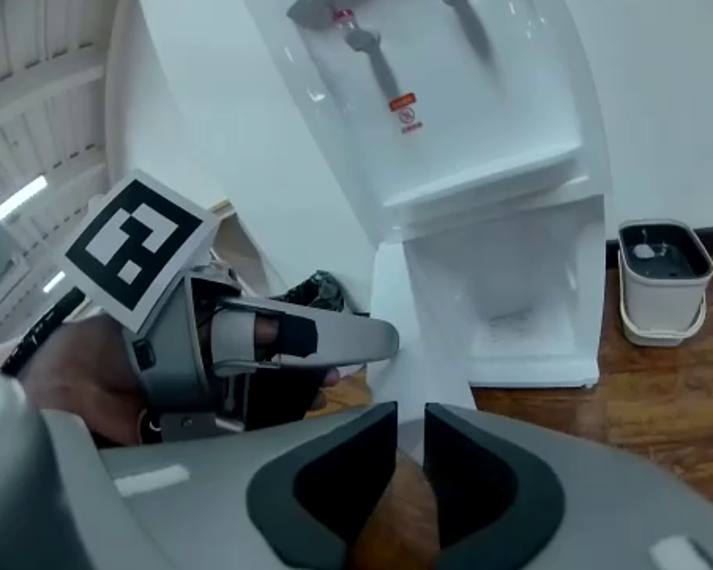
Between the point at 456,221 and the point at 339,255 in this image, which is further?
the point at 339,255

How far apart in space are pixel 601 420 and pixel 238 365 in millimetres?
518

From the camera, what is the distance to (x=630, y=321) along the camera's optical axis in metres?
0.256

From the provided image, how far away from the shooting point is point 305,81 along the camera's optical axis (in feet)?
0.831

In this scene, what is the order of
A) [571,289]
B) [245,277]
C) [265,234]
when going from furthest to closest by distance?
[245,277]
[265,234]
[571,289]

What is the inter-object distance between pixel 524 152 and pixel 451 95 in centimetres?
10.2

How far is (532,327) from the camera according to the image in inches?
15.47

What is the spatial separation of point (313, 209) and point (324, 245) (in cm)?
11.4

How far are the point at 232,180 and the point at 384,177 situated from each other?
2.278ft

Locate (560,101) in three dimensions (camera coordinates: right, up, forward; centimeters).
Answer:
(18.0, 17.9, 13.6)

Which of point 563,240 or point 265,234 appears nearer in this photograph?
point 563,240

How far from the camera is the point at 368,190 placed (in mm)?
304

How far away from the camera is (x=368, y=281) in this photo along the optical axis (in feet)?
2.302

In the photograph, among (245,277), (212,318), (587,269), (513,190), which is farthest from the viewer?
(245,277)

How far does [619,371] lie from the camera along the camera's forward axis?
258 mm

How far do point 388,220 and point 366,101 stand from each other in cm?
15.5

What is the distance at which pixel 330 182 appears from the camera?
1.836 feet

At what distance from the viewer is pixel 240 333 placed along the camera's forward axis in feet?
0.367

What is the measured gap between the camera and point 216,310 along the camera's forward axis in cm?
11.2

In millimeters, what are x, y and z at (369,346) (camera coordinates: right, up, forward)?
(7, -34, 130)

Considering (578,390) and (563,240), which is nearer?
(563,240)

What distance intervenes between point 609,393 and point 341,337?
50.0 centimetres

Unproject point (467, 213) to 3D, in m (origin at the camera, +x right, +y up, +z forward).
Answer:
(0.124, 0.083, 0.243)
